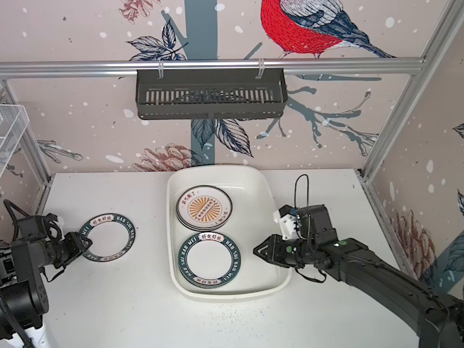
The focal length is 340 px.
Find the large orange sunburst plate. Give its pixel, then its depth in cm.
(201, 207), 110.8 cm
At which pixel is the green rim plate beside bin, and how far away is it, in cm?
(210, 259), 98.8 cm
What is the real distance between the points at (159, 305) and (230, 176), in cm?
47.1
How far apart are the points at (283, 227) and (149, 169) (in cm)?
62.3
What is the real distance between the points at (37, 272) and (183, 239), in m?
0.517
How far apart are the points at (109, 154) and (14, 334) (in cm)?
79.3
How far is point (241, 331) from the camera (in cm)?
87.8
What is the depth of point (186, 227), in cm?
106.7
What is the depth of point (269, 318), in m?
0.902
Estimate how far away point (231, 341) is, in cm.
86.1
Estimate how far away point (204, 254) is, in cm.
99.4
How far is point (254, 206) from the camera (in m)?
1.135
